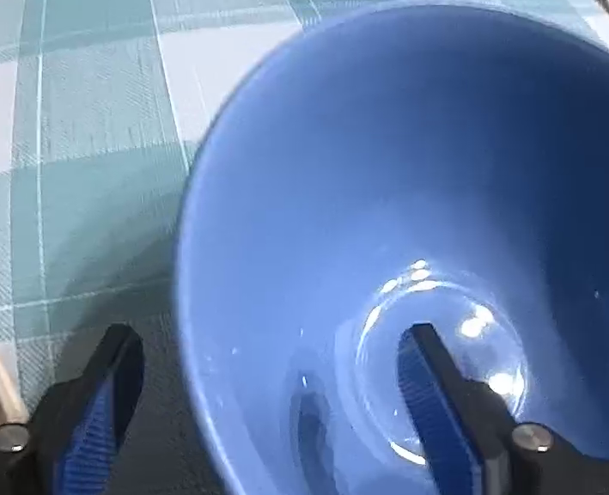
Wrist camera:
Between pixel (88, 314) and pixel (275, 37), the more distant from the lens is pixel (275, 37).
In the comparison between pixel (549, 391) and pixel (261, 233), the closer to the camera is pixel (261, 233).
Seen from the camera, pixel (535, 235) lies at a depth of 6.9 inches.
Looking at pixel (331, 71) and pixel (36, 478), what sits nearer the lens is pixel (36, 478).
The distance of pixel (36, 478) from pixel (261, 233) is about 2.9 inches.
